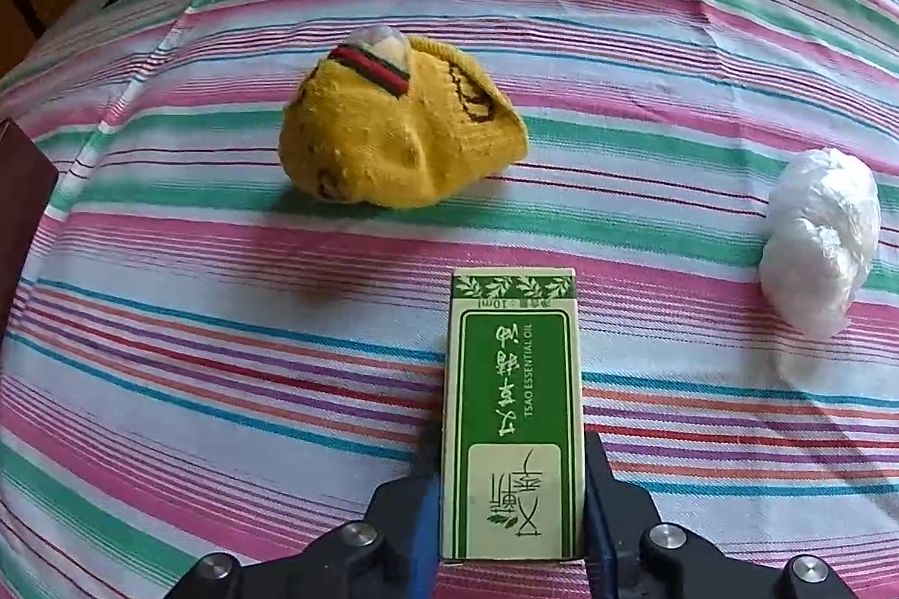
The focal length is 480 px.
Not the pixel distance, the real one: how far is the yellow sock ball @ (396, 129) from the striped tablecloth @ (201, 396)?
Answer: 4.2 inches
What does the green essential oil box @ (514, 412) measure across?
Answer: 1.2 inches
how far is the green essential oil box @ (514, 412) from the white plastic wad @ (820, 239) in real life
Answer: 4.0 inches
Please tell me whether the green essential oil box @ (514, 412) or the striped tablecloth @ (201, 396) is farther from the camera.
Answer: the striped tablecloth
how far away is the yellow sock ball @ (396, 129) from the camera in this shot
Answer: 5.2 inches
